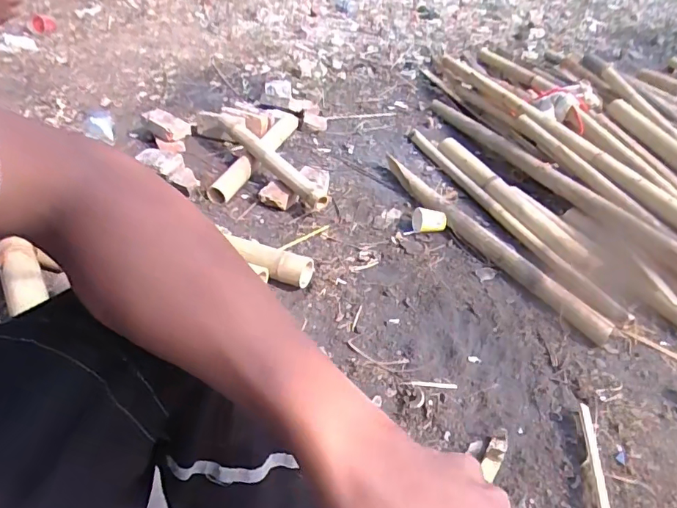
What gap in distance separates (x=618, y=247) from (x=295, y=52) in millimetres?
1510

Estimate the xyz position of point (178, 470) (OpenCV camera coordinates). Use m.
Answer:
(-0.117, 0.160, 0.361)

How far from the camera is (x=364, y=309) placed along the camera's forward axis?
1.09 m

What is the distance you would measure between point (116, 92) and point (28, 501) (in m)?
1.85

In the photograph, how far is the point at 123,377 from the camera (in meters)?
0.30

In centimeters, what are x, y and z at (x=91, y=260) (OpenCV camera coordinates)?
(-12.6, 0.4, 25.9)

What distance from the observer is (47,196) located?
0.27 m

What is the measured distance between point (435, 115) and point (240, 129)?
747 millimetres

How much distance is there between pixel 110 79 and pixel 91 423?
6.276 feet

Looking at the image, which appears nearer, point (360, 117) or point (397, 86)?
point (360, 117)

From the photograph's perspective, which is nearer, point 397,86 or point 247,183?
point 247,183

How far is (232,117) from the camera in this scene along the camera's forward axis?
5.039 ft

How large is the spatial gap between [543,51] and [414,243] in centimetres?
189.3

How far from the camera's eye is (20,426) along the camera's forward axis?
28.8 centimetres

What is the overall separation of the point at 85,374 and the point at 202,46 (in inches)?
85.67

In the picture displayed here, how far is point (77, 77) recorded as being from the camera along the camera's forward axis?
1971 millimetres

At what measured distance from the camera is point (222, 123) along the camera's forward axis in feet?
5.07

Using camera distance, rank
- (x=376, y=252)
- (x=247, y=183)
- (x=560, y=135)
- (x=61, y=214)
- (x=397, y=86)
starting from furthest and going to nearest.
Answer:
1. (x=397, y=86)
2. (x=560, y=135)
3. (x=247, y=183)
4. (x=376, y=252)
5. (x=61, y=214)

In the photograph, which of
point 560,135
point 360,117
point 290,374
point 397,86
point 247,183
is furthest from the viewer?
point 397,86

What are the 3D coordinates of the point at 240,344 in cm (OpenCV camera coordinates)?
(-4.7, 4.4, 24.0)

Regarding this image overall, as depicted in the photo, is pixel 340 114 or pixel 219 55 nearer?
pixel 340 114

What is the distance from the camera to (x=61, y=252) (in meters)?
0.27

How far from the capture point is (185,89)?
1.85 metres
